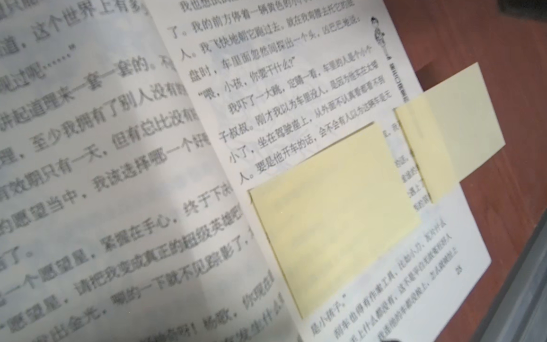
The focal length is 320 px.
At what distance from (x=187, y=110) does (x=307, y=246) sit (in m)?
0.07

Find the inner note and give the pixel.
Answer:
(335,214)

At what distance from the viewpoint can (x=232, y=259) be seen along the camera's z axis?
0.354ft

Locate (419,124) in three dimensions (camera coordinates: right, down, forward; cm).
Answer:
(8.6, -2.6, 18.8)

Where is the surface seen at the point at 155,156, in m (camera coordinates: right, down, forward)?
(-0.037, -0.004, 0.101)

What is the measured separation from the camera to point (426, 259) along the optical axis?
177 millimetres

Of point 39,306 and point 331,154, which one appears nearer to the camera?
point 39,306

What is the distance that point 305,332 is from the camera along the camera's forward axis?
0.13 metres

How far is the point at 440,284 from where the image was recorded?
0.18 m

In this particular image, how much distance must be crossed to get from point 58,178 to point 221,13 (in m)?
0.09

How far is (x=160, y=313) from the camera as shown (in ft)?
0.33

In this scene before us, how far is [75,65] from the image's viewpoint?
0.10 meters

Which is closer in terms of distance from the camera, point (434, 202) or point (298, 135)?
point (298, 135)

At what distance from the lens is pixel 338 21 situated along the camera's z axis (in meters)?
0.17

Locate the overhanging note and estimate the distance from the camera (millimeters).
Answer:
(456, 126), 209 millimeters

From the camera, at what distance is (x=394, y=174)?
17.1 centimetres

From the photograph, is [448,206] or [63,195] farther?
[448,206]

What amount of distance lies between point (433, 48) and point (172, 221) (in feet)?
0.65

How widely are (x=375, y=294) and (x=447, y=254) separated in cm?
6.3
